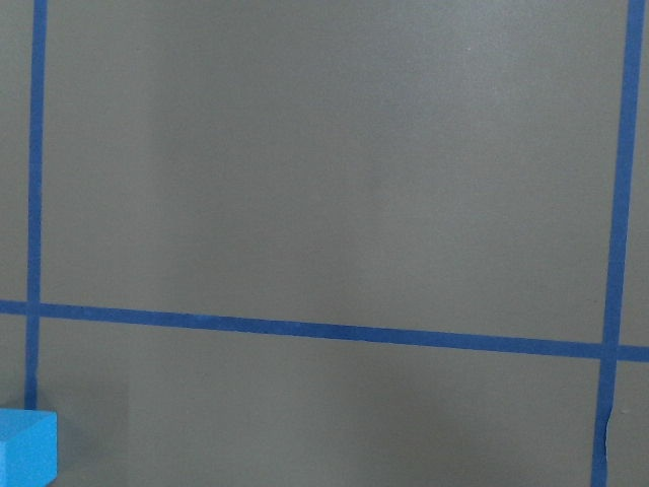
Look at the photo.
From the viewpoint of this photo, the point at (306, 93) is 31.4 centimetres away.
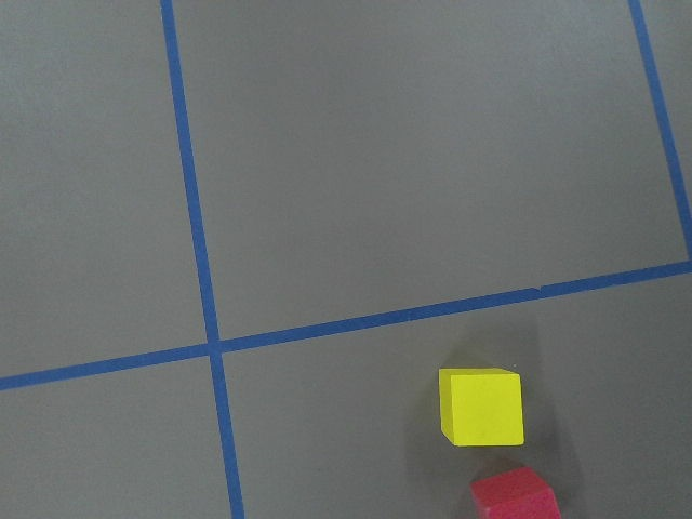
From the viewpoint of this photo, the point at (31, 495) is 40.2 centimetres away.
